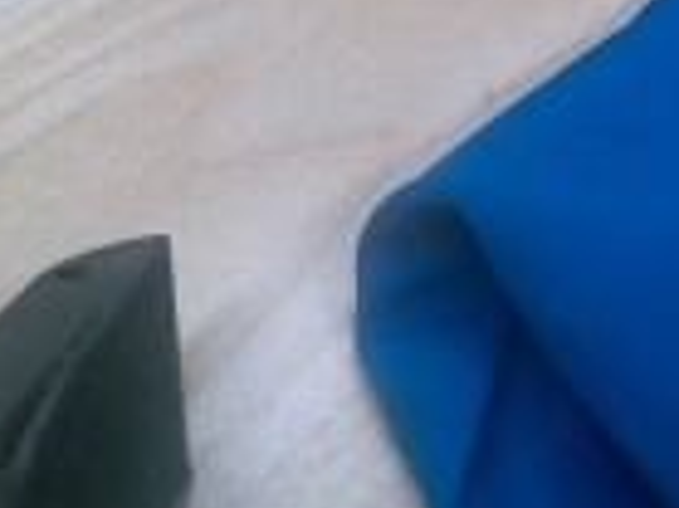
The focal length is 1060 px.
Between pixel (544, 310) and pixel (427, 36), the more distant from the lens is pixel (427, 36).
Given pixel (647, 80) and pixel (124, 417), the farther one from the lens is pixel (647, 80).
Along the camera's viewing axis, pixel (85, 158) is 0.122m out.
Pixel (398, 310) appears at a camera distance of 0.100m.
